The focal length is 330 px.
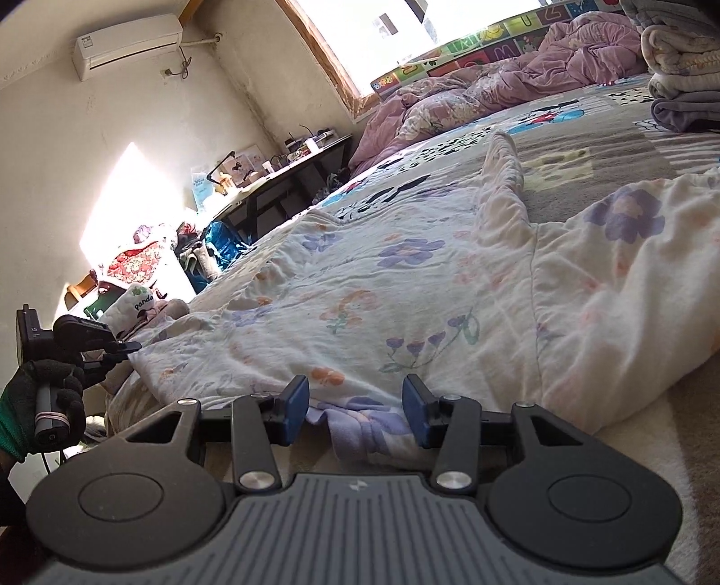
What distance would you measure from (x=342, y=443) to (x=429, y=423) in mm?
42

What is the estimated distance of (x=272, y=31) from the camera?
66.44 inches

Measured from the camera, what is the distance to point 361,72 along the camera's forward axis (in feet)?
5.668

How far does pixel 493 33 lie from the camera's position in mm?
1139

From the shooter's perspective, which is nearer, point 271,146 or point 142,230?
point 142,230

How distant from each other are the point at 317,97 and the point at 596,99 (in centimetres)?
185.7

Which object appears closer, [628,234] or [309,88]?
[628,234]

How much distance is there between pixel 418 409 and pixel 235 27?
284.4cm

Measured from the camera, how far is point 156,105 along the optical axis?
1.677m

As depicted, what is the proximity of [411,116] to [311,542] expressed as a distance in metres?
1.665

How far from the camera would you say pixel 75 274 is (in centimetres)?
134.0

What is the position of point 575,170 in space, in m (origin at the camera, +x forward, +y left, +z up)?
(0.270, -0.226, 0.137)

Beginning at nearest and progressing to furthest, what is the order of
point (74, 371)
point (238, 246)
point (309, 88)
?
point (74, 371)
point (238, 246)
point (309, 88)

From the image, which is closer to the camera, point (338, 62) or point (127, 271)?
point (127, 271)

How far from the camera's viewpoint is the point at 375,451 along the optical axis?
11.3cm

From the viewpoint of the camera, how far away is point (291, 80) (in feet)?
6.278

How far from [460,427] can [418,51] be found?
2045 mm

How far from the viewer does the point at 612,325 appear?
9.6cm

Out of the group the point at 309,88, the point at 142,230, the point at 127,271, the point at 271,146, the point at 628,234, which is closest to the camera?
the point at 628,234

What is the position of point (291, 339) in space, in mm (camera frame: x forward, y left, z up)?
(221, 43, -24)

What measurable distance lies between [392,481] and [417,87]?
71.94 inches

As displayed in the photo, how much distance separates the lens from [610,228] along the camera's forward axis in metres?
0.134

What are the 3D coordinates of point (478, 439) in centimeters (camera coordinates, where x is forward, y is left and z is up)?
(7.0, -2.9, -3.2)
